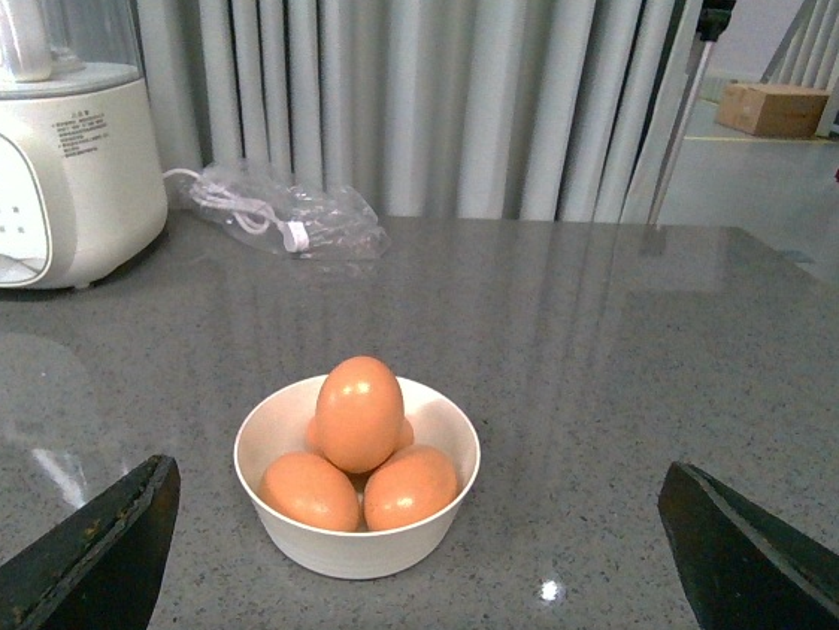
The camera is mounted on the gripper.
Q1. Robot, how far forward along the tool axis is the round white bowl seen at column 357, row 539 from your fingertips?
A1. 0.097 metres

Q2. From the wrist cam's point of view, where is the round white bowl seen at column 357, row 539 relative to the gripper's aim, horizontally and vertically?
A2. Left: 0.010 metres, down: 0.123 metres

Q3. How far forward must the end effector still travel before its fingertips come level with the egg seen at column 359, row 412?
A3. 0.148 metres

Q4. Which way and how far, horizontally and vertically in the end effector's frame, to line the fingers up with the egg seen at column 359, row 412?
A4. Left: 0.010 metres, down: 0.096 metres

